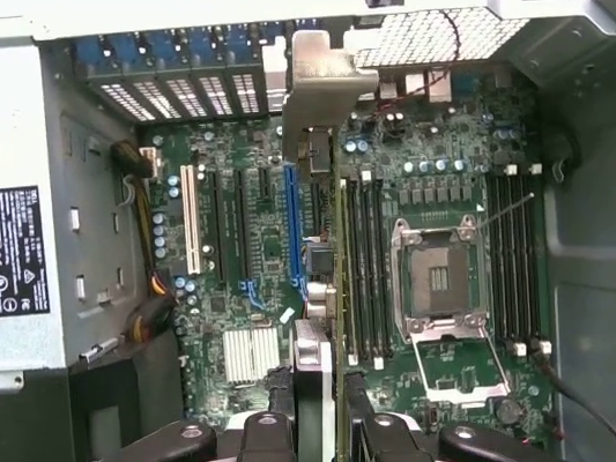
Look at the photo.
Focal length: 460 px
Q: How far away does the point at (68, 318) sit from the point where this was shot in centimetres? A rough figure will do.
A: 23
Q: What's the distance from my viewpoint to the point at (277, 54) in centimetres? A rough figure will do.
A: 27
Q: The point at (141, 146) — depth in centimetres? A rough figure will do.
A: 37
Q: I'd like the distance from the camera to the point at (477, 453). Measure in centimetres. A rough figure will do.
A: 9
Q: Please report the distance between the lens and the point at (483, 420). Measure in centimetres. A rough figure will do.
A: 38
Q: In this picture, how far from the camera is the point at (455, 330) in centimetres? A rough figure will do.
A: 37
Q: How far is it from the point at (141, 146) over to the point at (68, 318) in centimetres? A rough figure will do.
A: 18
